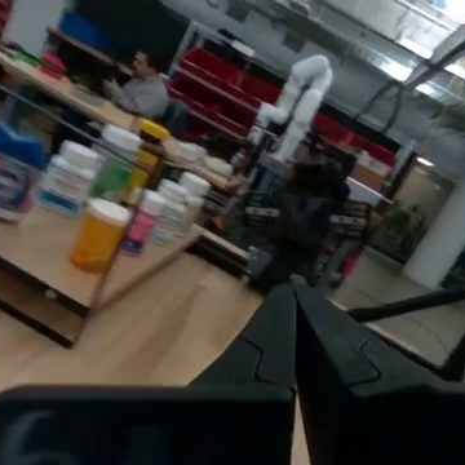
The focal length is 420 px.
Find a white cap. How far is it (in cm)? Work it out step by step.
Pixel: (105, 208)
Endpoints: (88, 205), (128, 218)
Apparent size = √((128 - 88)² + (218 - 205)²) = 42 px
Real size ≈ 4.0 cm
Distance from the camera = focal length · real size / apparent size = 420 · 4.0 / 42 = 40.0 cm
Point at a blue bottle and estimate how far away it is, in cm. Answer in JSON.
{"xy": [4, 165], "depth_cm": 40.2}
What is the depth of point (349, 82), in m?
4.46
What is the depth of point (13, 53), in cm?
255.9
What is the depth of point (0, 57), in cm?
229.1
